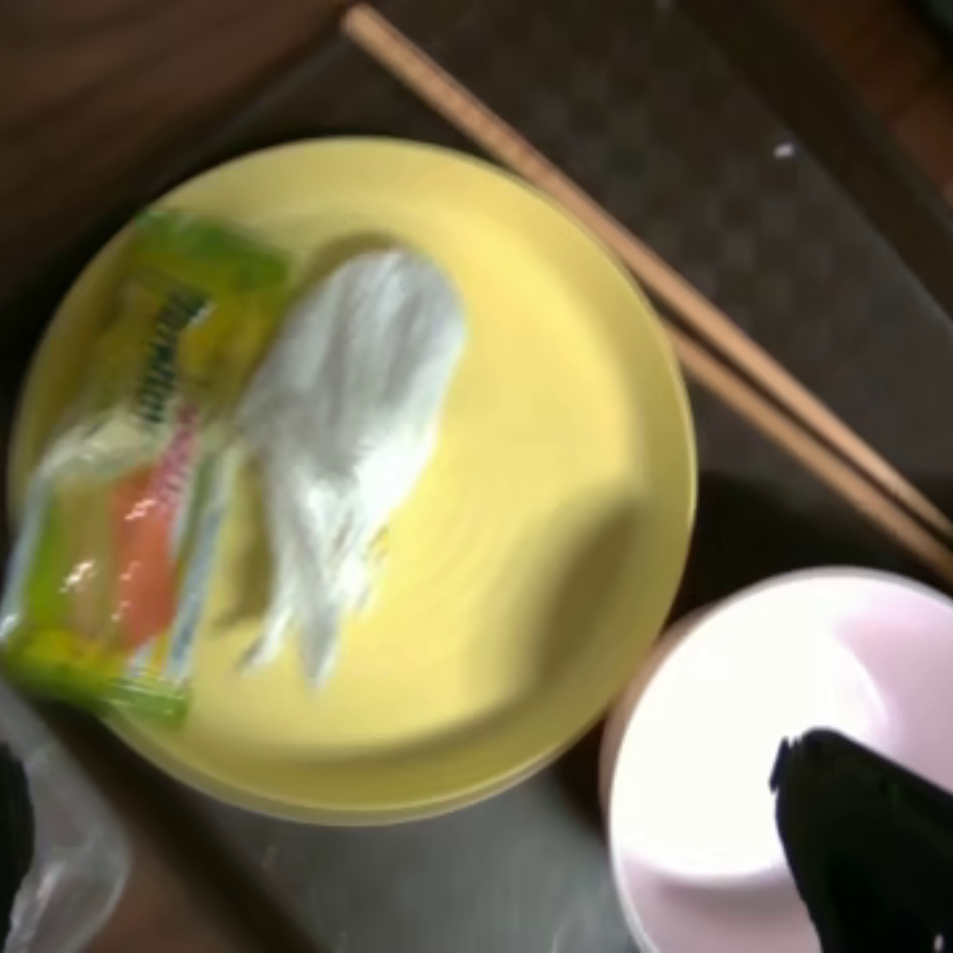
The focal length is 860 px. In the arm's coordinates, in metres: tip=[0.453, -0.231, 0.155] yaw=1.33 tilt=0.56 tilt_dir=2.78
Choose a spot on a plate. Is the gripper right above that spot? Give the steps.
Plate: pixel (499, 639)
Spot straight below the gripper: (349, 647)
Offset right in the picture: about 0.044 m
Offset up in the picture: about 0.002 m
Picture right, in the arm's axes = (cos(yaw), sin(yaw)) = (cos(1.33), sin(1.33)) = (0.238, 0.971)
Picture up, in the arm's axes = (-sin(yaw), cos(yaw)) = (-0.971, 0.238)
Move = offset right * picture right + offset up * picture up = 0.044 * (0.238, 0.971) + 0.002 * (-0.971, 0.238) = (0.009, 0.043) m
Goal = tip + move = (0.453, -0.231) + (0.009, 0.043) = (0.462, -0.188) m
Length of the move = sqrt(0.009^2 + 0.043^2) = 0.044 m
Lined up (within 0.02 m)? 0.044 >= 0.02, so no
